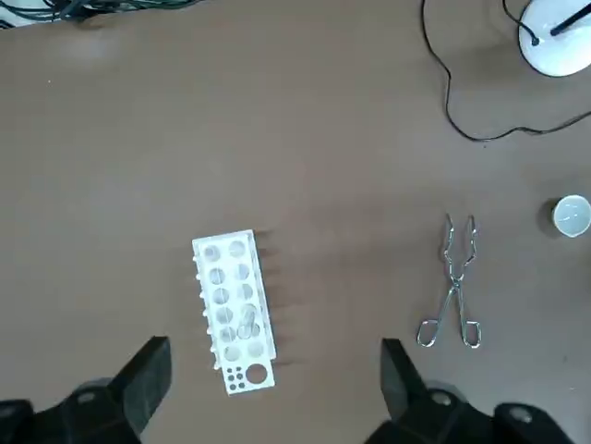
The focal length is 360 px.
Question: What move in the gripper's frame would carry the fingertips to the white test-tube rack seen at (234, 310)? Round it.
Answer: left 3 in, then down 4 in, then forward 13 in

